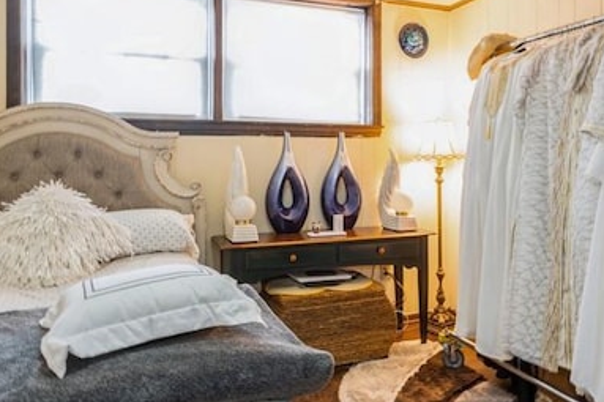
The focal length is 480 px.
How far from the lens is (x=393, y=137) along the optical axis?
316cm

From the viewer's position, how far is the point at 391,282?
10.5ft

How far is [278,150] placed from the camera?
9.62ft

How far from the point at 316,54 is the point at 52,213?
5.93 feet

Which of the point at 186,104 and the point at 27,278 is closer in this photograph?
the point at 27,278

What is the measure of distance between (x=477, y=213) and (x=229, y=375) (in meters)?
1.53

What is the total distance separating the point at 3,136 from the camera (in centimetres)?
240

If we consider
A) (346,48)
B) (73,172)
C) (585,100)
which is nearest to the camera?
(585,100)

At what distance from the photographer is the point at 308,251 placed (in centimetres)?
261

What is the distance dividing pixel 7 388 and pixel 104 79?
2057mm

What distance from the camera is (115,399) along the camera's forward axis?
37.8 inches

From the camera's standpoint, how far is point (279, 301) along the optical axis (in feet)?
8.37

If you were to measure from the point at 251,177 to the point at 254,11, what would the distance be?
1.02 m

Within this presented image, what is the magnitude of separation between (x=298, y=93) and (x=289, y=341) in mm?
2066

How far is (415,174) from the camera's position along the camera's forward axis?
323 centimetres

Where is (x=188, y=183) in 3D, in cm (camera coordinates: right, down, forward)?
(-64, -11, 276)

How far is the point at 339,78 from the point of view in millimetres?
3110

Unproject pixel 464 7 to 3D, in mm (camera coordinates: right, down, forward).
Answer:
(1092, -1305, 3088)

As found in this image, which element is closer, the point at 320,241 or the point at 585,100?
the point at 585,100

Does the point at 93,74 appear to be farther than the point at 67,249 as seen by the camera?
Yes

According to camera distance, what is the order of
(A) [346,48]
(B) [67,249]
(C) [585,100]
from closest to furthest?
1. (C) [585,100]
2. (B) [67,249]
3. (A) [346,48]

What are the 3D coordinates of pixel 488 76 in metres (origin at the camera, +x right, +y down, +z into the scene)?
(0.87, -0.58, 2.16)

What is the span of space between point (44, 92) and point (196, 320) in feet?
6.57
